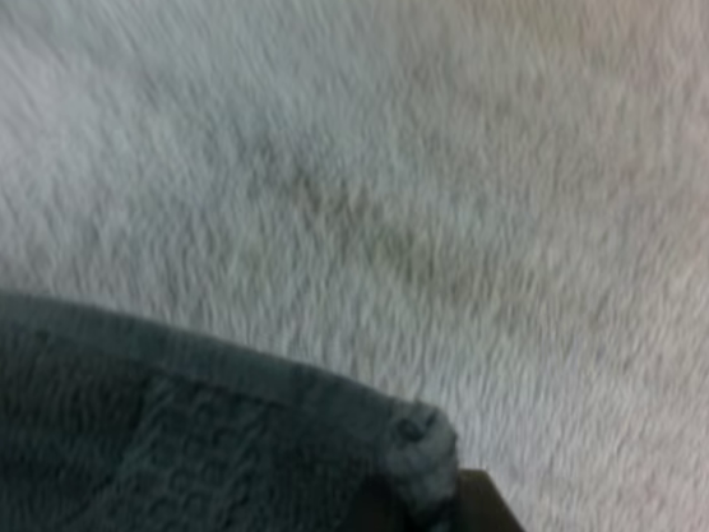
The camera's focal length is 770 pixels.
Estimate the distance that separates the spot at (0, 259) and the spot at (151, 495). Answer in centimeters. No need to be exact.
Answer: 6 cm
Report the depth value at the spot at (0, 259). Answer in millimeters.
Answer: 158 mm
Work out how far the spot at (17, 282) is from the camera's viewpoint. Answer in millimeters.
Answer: 159 mm
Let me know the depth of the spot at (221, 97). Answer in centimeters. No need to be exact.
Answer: 16 cm
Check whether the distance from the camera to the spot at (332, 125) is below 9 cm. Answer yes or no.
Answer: no
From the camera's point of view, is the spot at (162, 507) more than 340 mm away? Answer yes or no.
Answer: no
